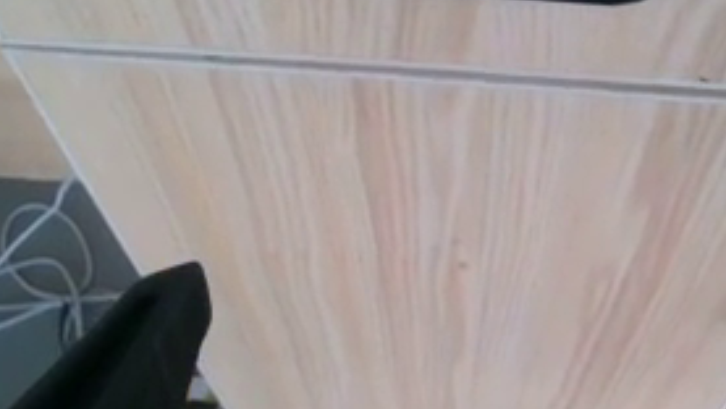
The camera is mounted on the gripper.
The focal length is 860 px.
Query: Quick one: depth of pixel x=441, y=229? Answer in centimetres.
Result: 50.4 centimetres.
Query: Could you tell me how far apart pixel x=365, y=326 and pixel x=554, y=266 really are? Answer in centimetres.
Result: 15.8 centimetres.
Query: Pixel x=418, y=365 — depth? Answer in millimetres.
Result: 662 millimetres.
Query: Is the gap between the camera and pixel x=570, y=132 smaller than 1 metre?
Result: Yes.
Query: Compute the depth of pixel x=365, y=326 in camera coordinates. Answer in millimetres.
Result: 620 millimetres.
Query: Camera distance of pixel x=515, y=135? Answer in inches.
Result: 16.9 inches.
